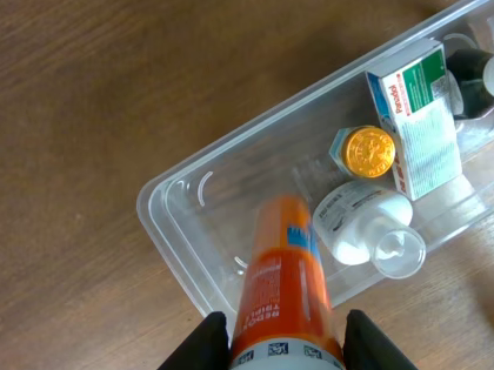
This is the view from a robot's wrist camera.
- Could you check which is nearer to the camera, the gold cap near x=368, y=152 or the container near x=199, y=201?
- For the gold cap near x=368, y=152 versus the container near x=199, y=201, closer to the camera is the gold cap.
